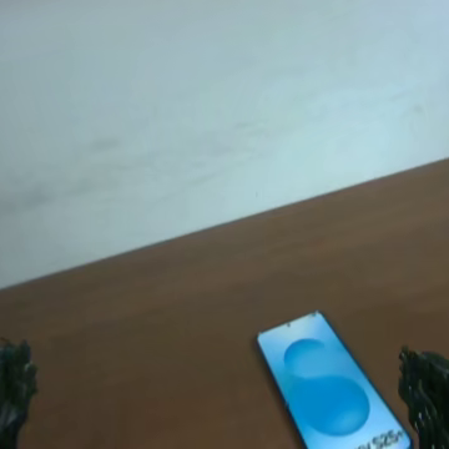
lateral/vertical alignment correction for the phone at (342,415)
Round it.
10 cm to the right, 21 cm down.
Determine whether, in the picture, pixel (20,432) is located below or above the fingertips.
Below.
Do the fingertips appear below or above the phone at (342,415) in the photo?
Above.
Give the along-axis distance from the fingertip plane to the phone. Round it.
16 cm.
